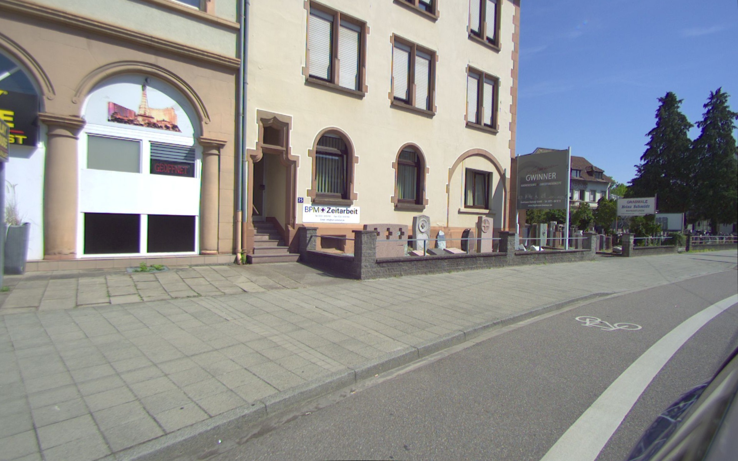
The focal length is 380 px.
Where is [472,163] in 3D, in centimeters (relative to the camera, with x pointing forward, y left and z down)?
(1514, -430, -238)

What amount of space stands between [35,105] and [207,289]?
16.0 feet

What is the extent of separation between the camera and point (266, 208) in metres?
10.4

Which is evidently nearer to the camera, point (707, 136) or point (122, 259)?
point (122, 259)

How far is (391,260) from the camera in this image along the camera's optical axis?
8.79 m

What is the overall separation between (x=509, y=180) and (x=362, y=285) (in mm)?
11129

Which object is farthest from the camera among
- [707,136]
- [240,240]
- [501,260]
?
[707,136]

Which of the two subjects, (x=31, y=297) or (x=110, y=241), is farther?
(x=110, y=241)

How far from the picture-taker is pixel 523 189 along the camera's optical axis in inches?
610

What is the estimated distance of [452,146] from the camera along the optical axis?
14397mm

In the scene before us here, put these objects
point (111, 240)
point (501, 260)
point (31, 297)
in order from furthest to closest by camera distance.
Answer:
1. point (501, 260)
2. point (111, 240)
3. point (31, 297)

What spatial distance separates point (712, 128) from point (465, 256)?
45716mm

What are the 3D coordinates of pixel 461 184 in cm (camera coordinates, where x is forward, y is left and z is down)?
(1569, -401, -165)

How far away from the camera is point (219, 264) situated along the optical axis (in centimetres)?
922

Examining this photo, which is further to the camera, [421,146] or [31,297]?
[421,146]

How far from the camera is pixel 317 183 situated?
11675 mm

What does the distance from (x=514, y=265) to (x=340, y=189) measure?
19.0 ft

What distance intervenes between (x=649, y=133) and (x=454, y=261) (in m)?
49.5

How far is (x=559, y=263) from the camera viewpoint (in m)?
12.9

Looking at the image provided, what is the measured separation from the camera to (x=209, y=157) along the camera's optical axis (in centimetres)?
923

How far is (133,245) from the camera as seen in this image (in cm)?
852

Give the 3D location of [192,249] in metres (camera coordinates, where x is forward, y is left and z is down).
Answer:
(9.08, 4.08, 0.54)

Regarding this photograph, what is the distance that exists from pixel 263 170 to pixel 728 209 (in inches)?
1901
